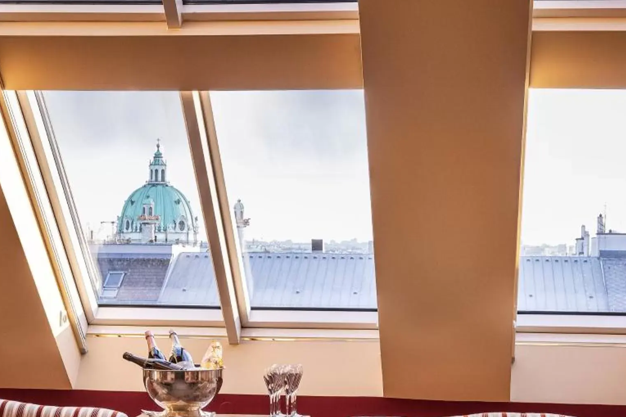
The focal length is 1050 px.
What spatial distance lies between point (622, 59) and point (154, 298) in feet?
10.8

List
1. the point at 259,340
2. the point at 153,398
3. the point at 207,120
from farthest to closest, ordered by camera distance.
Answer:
the point at 259,340 > the point at 207,120 > the point at 153,398

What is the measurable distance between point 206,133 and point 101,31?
0.91m

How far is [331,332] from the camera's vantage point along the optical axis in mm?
6724

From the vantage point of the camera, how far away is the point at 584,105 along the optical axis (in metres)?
5.65

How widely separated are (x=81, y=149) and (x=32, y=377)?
1.59 metres

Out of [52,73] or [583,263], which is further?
[583,263]

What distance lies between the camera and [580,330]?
6.53m

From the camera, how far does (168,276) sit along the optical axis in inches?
261

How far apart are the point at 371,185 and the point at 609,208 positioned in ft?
5.08

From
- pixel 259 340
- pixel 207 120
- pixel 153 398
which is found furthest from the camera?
pixel 259 340

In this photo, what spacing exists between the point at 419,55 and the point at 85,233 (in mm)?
2705

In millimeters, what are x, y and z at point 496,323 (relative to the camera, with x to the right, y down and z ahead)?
(1025, 650, 5946)

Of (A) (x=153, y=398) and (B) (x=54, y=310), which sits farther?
(B) (x=54, y=310)

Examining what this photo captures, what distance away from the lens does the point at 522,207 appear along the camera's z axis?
19.6 feet

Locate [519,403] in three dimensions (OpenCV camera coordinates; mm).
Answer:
(1258, 1198, 6487)

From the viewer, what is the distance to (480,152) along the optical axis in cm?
511

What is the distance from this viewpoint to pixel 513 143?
5053 mm

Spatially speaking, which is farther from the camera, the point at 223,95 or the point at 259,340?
the point at 259,340

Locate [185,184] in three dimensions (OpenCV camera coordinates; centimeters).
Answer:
(-76, -14, 621)

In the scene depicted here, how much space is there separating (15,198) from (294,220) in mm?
1673

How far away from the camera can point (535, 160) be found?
19.3 ft

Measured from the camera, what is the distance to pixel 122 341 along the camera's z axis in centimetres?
677
